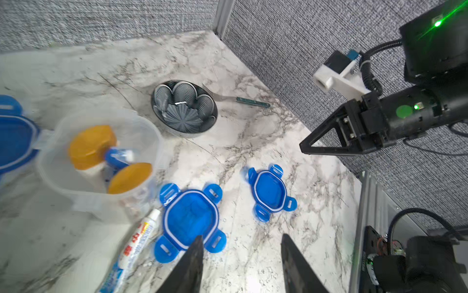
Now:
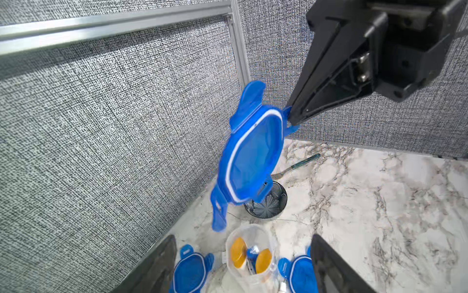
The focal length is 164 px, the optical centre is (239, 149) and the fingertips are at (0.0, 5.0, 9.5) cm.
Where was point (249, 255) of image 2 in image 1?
[109, 159]
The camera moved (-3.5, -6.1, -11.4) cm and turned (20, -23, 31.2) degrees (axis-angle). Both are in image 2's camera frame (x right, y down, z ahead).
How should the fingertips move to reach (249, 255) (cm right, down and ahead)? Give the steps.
Same point in image 1: (109, 159)
Lens distortion: small
Corrected for the turn = (109, 159) rotated by (-20, 23, -31.2) degrees = (217, 258)
Parallax in x = 217 - 249 = -32 px
Pixels from centre = 217 - 239 = -22 px
Depth = (focal length * move right - pixels from centre * move ahead) / parallax = (164 * (-3.5) - (-22) * (-11.4)) / (-32) = (-574 - 250.8) / (-32) = -824.8 / (-32) = 25.8 cm
Right of the camera: about 1.6 cm
Down from the camera: about 15.7 cm
Offset = (right, down, depth) - fingertips = (1.6, 15.7, 25.8) - (0.0, 5.0, 9.5) = (1.6, 10.7, 16.3) cm
Would closing now pinch that exact spot? no
